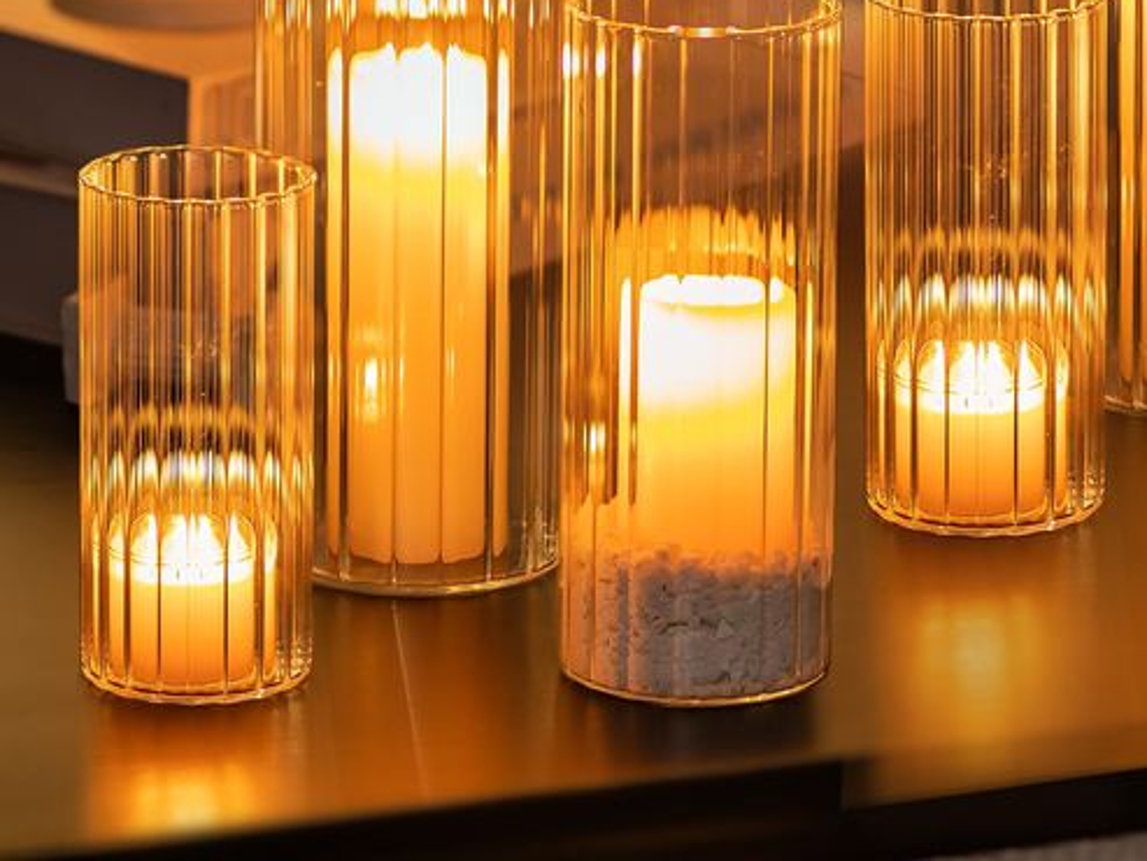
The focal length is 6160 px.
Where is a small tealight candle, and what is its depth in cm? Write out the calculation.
Pixel: (982, 433)
Endpoints: (941, 343), (1015, 520)
Size in pixels = sqrt((1015 - 941)**2 + (520 - 343)**2) = 192 px
Physical size ~ 4.3 cm
Depth = focal length * physical size / size in pixels = 6160 * 4.3 / 192 = 138.0 cm
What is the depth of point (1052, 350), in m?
1.378
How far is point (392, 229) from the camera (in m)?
1.348
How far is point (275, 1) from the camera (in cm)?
136.0
